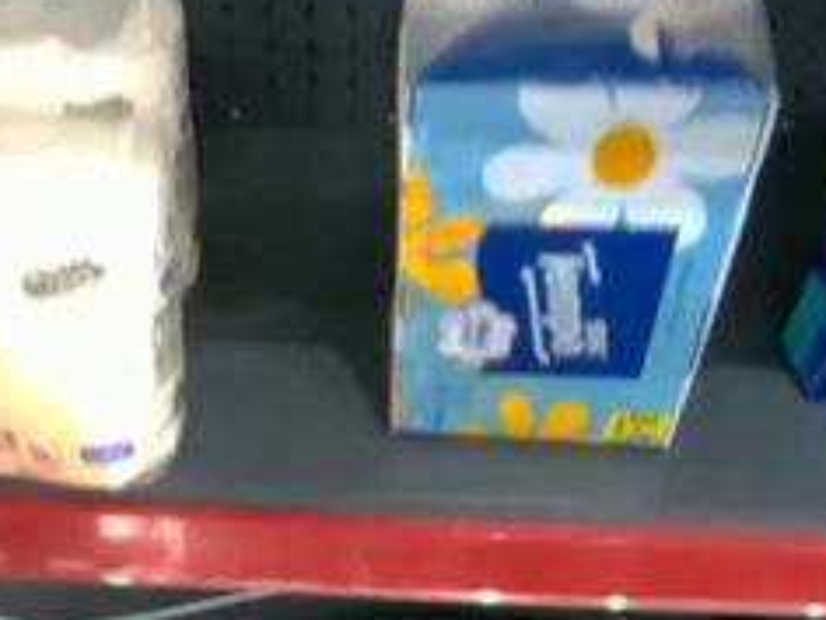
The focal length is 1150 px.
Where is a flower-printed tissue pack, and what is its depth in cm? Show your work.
Pixel: (586, 82)
Edges: (405, 132), (769, 141)
Size in the image = √((769 - 405)² + (141 - 132)²) = 364 px
Physical size ≈ 13.3 cm
Depth = focal length × physical size / size in the image = 1150 × 13.3 / 364 = 42.0 cm
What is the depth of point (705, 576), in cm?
51.9
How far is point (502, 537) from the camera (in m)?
0.520
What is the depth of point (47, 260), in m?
0.449
